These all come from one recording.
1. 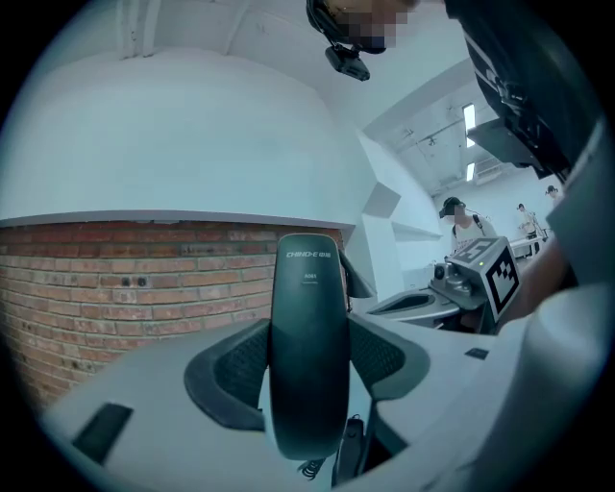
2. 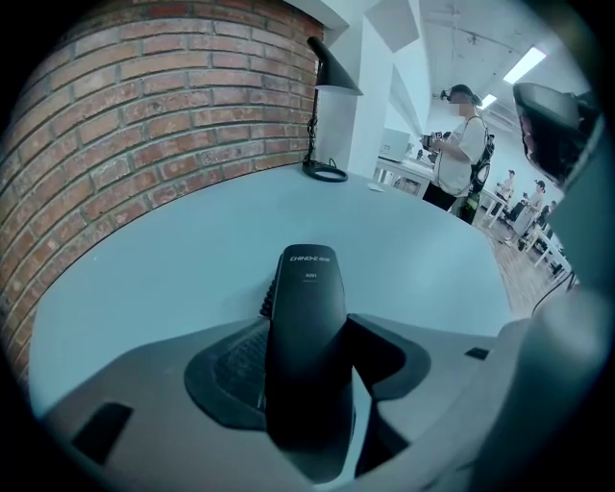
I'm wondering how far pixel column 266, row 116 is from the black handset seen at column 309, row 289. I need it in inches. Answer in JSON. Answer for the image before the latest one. {"result_in": 38.8}
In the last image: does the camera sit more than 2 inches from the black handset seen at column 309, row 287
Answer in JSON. {"result": true}
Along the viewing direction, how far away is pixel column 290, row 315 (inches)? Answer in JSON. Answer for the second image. {"result_in": 3.3}
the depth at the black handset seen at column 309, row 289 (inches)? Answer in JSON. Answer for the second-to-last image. {"result_in": 3.6}
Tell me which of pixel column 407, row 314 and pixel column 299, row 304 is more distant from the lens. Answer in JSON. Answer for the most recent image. {"result": "pixel column 407, row 314"}
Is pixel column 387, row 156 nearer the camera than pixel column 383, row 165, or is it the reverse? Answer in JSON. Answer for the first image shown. {"result": "pixel column 383, row 165"}
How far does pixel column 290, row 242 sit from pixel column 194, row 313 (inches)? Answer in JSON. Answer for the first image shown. {"result_in": 22.9}
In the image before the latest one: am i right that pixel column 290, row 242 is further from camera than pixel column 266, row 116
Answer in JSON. {"result": false}
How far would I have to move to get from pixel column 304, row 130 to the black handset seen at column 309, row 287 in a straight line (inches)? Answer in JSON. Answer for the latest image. {"result_in": 27.9}
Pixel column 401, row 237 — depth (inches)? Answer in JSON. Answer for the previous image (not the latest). {"result_in": 68.6}
